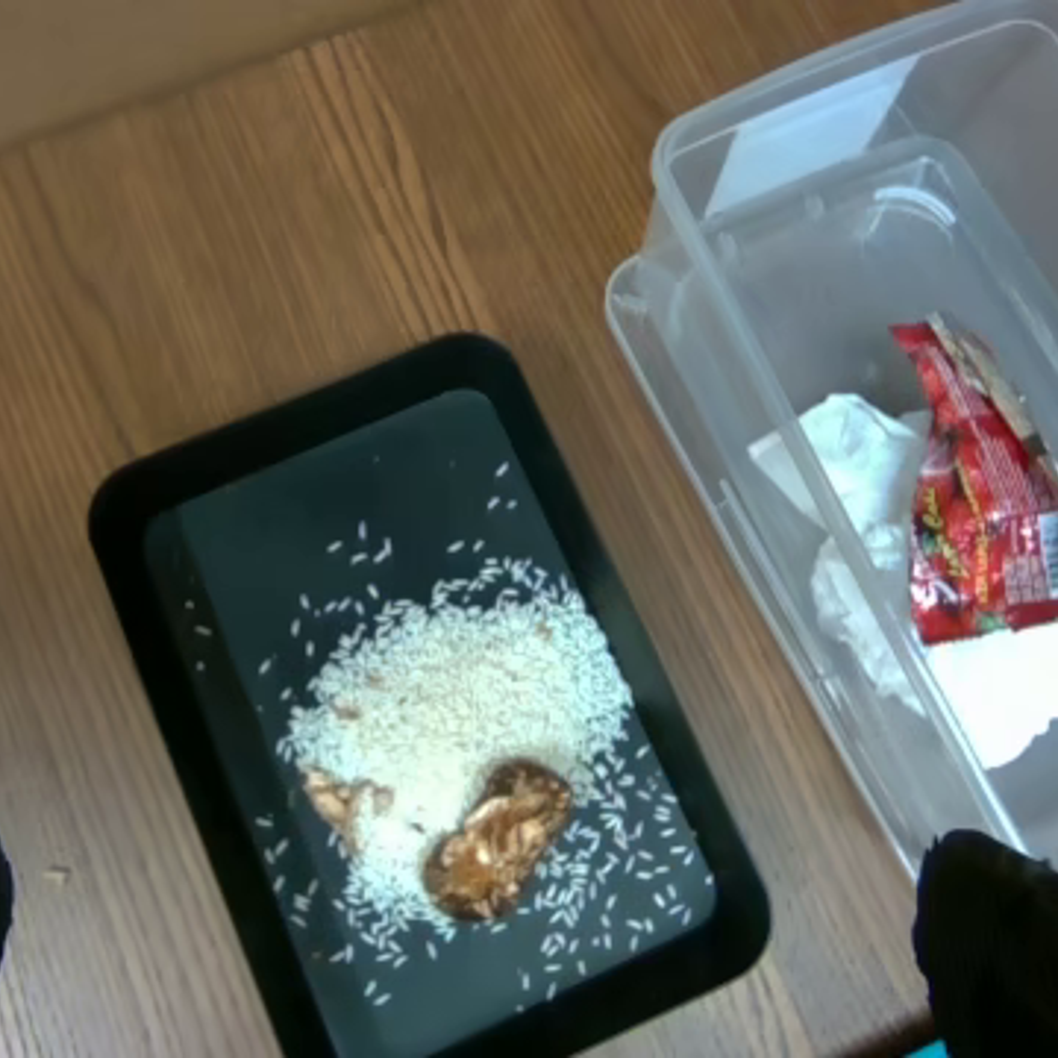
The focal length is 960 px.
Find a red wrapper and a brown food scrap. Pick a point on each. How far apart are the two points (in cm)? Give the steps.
Red wrapper: pixel (1003, 562), depth ≈ 35.9 cm
Brown food scrap: pixel (480, 865), depth ≈ 38.0 cm
Gap across the image ≈ 23.2 cm
Depth gap = 38.0 − 35.9 = 2.1 cm
Total distance = √(gap across the image² + depth gap²) = √(23.2² + 2.1²) = 23.3 cm
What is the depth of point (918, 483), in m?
0.379
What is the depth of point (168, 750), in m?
0.393
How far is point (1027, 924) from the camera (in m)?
0.078
